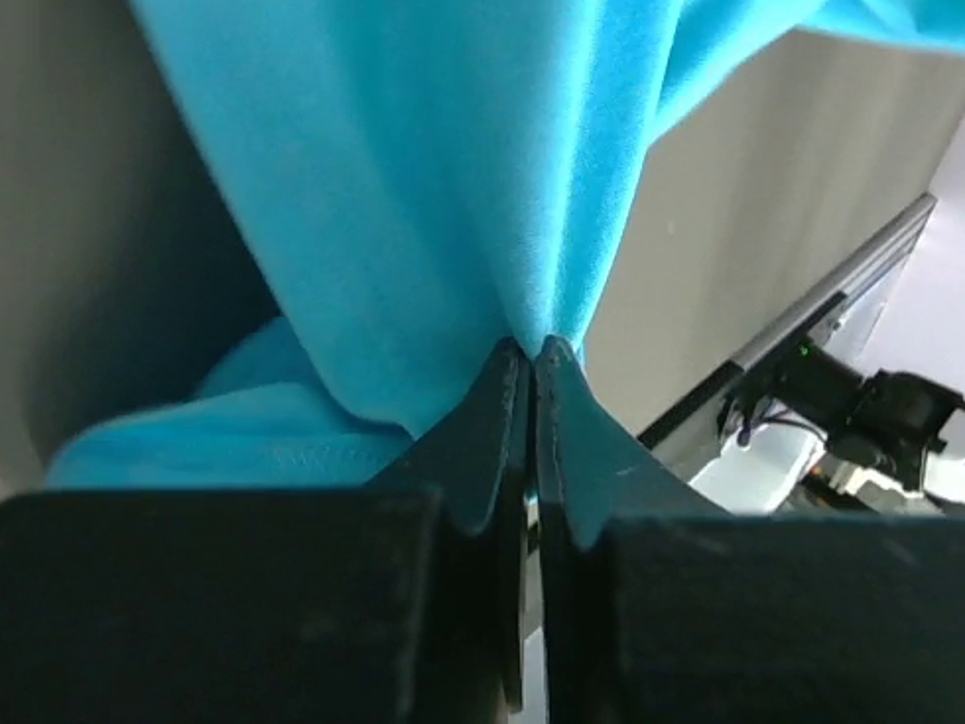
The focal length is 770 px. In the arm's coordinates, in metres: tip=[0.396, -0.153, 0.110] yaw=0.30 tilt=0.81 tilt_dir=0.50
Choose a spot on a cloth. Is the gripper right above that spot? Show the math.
Cloth: at (432, 6)
Where the gripper would land: (290, 172)
Gap right in the picture ≈ 0.016 m
Gap up in the picture ≈ 0.053 m
Picture right, in the arm's axes = (cos(yaw), sin(yaw)) = (cos(0.30), sin(0.30)) = (0.955, 0.296)
Picture up, in the arm's axes = (-sin(yaw), cos(yaw)) = (-0.296, 0.955)
Move = gap right · picture right + gap up · picture up = 0.016 · (0.955, 0.296) + 0.053 · (-0.296, 0.955) = (0.000, 0.055) m
New position = tip + move = (0.396, -0.153) + (0.000, 0.055) = (0.396, -0.098) m
Distance to move = √(0.000² + 0.055²) = 0.055 m
Lined up (within 0.02 m)? 0.055 ≥ 0.02, so no
